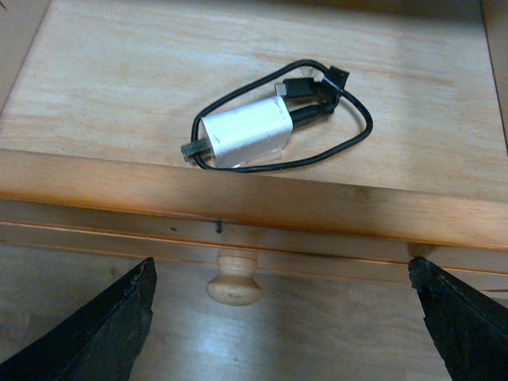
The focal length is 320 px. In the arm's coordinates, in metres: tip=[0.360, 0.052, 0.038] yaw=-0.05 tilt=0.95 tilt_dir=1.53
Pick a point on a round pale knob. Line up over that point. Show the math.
Round pale knob: at (234, 288)
Spot straight below the gripper: (279, 265)
Gap right in the picture ≈ -0.016 m
Gap up in the picture ≈ -0.004 m
Picture right, in the arm's axes = (cos(yaw), sin(yaw)) = (cos(-0.05), sin(-0.05)) = (0.999, -0.050)
Picture up, in the arm's axes = (-sin(yaw), cos(yaw)) = (0.050, 0.999)
Move = gap right · picture right + gap up · picture up = -0.016 · (0.999, -0.050) + (-0.004) · (0.050, 0.999) = (-0.016, -0.003) m
Goal = tip + move = (0.360, 0.052) + (-0.016, -0.003) = (0.344, 0.049) m
Length of the move = √((-0.016)² + (-0.003)²) = 0.016 m
Lined up before the move (within 0.02 m)? 0.016 < 0.02, so yes
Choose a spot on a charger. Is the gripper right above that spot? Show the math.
Charger: at (242, 137)
Spot straight below the gripper: (279, 265)
Gap right in the picture ≈ -0.015 m
Gap up in the picture ≈ 0.074 m
Picture right, in the arm's axes = (cos(yaw), sin(yaw)) = (cos(-0.05), sin(-0.05)) = (0.999, -0.050)
Picture up, in the arm's axes = (-sin(yaw), cos(yaw)) = (0.050, 0.999)
Move = gap right · picture right + gap up · picture up = -0.015 · (0.999, -0.050) + 0.074 · (0.050, 0.999) = (-0.011, 0.075) m
Goal = tip + move = (0.360, 0.052) + (-0.011, 0.075) = (0.349, 0.127) m
Length of the move = √((-0.011)² + 0.075²) = 0.076 m
Lined up (within 0.02 m)? 0.076 ≥ 0.02, so no
